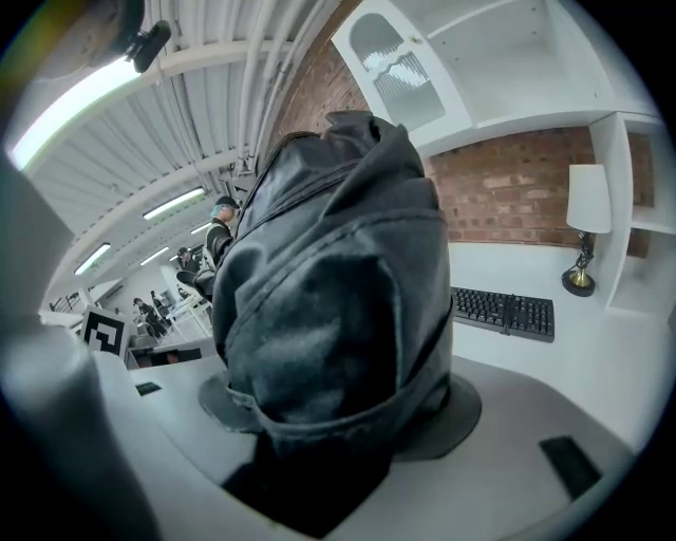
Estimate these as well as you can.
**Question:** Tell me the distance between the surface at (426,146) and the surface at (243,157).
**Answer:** Straight line: 2661 mm.

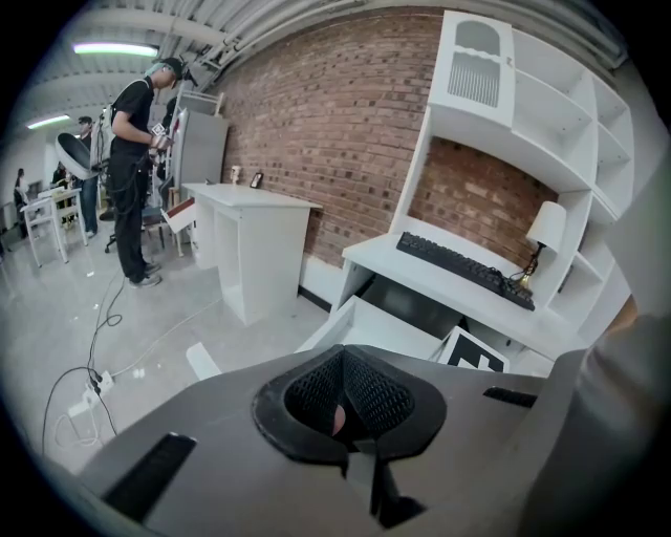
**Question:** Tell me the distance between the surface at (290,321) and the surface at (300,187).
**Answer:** Straight line: 971 mm.

